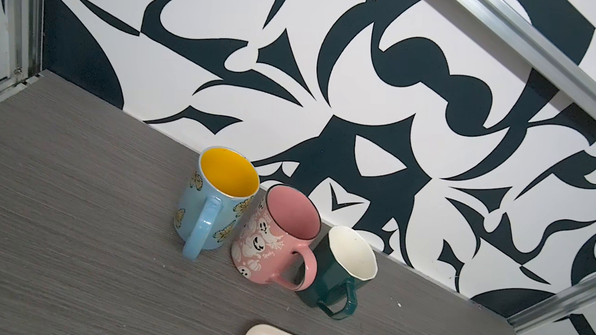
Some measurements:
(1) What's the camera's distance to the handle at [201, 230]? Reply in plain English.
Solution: As far as I can tell, the handle at [201, 230] is 14.0 inches from the camera.
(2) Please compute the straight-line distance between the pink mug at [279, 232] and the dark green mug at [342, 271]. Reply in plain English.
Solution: Straight-line distance, the pink mug at [279, 232] to the dark green mug at [342, 271]: 3.9 inches.
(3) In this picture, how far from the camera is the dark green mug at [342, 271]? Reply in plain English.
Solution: The estimated depth of the dark green mug at [342, 271] from the camera is 16.2 inches.
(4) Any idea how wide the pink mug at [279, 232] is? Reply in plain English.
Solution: The real-world width of the pink mug at [279, 232] is close to 4.0 inches.
